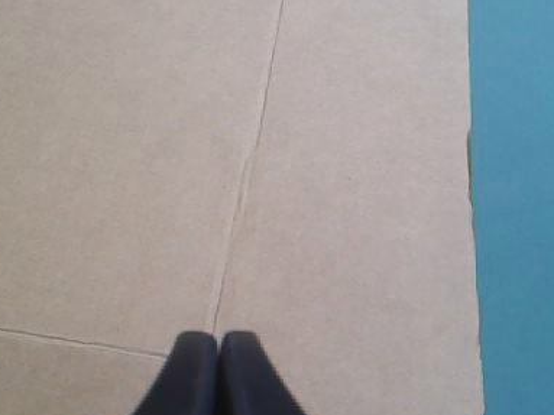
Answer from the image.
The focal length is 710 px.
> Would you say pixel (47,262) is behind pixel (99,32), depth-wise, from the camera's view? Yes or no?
No.
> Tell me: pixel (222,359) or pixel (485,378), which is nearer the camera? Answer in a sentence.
Of pixel (485,378) and pixel (222,359), the one nearer the lens is pixel (222,359).
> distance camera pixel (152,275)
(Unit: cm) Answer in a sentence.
In camera coordinates, pixel (152,275) has a depth of 27.7 cm.
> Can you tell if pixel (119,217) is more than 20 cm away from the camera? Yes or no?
Yes.
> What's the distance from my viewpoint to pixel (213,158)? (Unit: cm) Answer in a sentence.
Along the camera's viewing axis, pixel (213,158) is 31.2 cm out.
